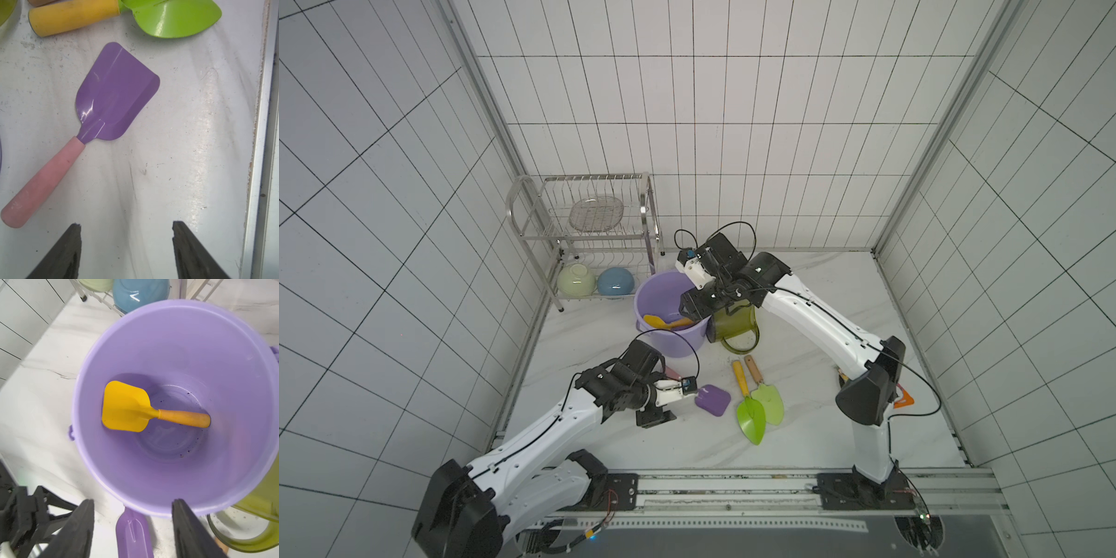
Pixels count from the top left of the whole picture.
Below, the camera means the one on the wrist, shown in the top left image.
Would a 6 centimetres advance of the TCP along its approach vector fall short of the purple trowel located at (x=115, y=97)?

yes

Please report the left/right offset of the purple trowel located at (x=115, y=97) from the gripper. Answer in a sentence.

That's 0.6 centimetres to the left.

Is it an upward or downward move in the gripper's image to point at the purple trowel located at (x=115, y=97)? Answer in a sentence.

Head up to aim at the purple trowel located at (x=115, y=97).

